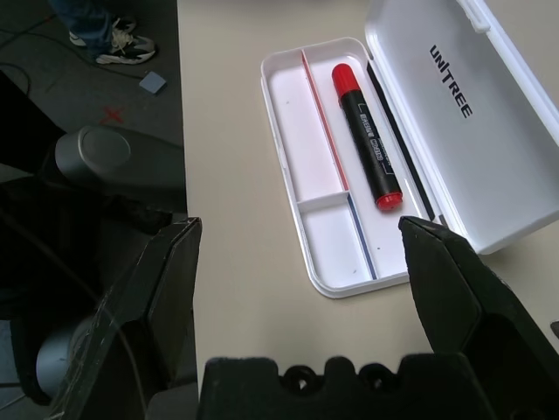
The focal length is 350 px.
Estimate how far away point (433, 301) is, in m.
0.10
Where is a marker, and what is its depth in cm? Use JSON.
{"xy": [367, 136], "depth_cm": 24.1}
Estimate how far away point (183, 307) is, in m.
0.10
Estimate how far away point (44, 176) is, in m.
0.38
